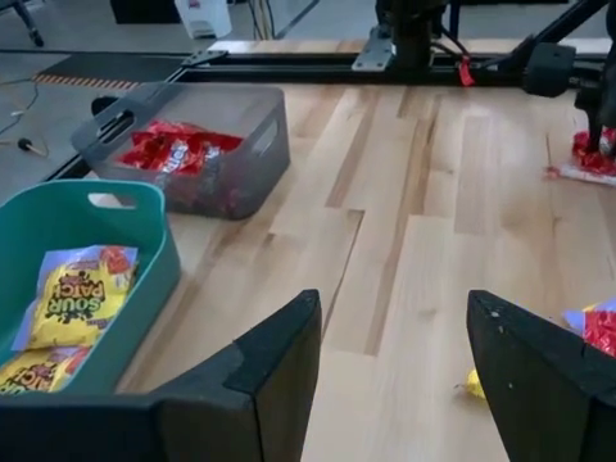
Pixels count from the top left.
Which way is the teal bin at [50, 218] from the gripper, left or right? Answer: left
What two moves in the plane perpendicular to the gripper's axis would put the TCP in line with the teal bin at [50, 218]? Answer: 28.3 cm left and 5.5 cm down
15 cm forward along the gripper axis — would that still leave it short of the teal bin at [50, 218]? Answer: yes
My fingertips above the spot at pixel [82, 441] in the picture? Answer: yes
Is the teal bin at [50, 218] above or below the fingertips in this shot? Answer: above
